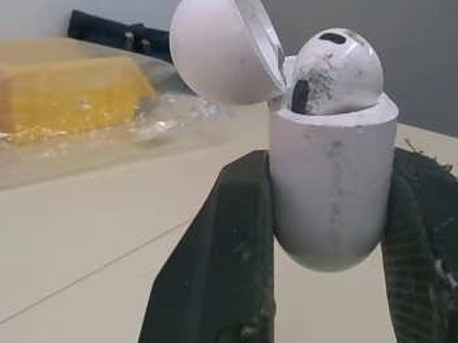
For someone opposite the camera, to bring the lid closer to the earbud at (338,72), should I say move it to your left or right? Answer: left
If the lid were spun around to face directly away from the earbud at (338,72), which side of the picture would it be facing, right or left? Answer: left
